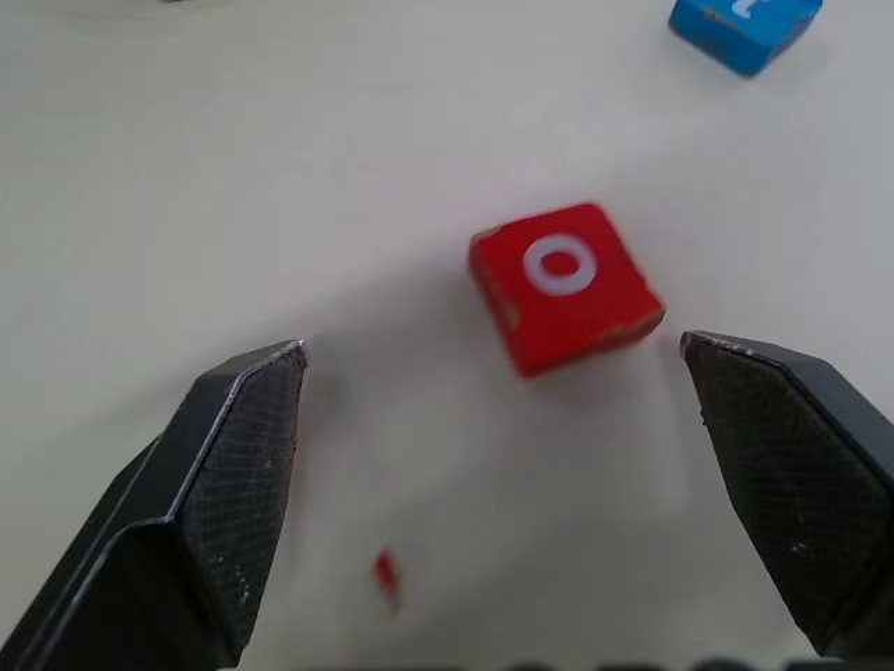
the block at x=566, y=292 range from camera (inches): 4.3
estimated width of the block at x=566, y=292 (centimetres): 3.1
